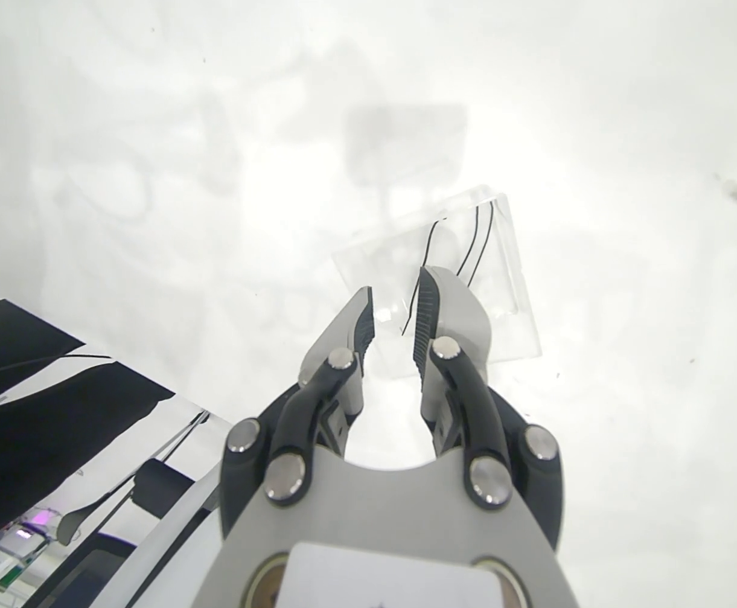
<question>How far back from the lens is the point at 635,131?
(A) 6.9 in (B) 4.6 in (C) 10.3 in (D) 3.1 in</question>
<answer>B</answer>
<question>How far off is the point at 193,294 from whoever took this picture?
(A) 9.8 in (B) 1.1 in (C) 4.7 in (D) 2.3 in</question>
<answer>A</answer>
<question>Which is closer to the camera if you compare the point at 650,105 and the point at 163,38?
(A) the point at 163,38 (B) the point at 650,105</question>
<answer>B</answer>
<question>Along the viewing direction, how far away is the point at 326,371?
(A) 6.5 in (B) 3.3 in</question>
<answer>B</answer>
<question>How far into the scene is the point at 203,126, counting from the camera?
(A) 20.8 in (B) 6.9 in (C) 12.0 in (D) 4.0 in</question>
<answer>B</answer>
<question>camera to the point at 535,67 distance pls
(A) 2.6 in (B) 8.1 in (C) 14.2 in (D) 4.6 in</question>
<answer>D</answer>
